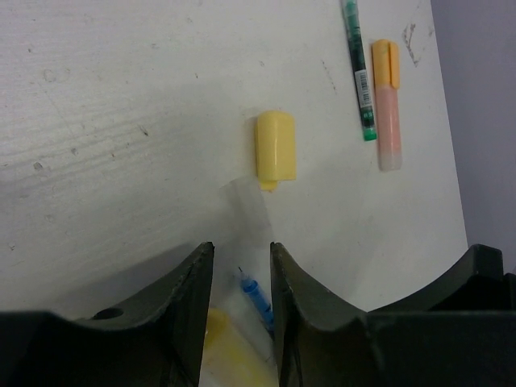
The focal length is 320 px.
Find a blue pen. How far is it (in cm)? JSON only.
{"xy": [250, 286], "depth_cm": 17.5}
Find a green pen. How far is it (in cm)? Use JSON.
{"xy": [366, 108], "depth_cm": 26.4}
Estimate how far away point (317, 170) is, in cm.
22.5
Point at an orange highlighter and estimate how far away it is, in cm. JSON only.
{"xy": [385, 56], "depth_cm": 27.8}
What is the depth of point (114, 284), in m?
0.131
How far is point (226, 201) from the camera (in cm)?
17.1
